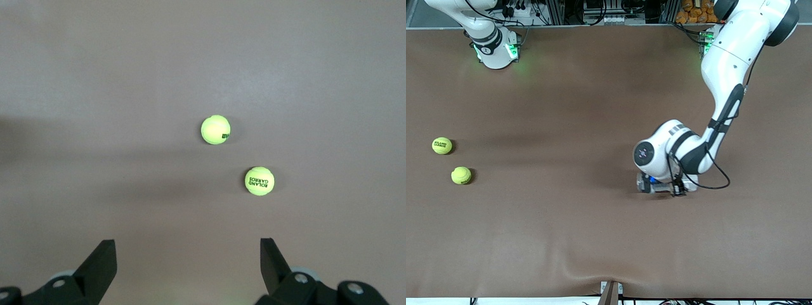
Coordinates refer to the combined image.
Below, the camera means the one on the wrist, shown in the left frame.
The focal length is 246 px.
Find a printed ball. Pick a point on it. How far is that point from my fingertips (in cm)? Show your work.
Where the fingertips would meet: at (188, 243), depth: about 16.4 cm
Printed ball: at (260, 181), depth: about 56.1 cm
Ahead = object depth - fingertip depth = 56.1 - 16.4 = 39.7 cm
Right of the fingertips: about 13.7 cm
Down from the fingertips: about 0.4 cm
Straight-line distance = sqrt(ahead^2 + right^2 + down^2) = sqrt(39.7^2 + 13.7^2 + 0.4^2) = 42.0 cm
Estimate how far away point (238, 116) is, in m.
0.599
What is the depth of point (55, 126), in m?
0.624
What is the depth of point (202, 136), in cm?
57.3
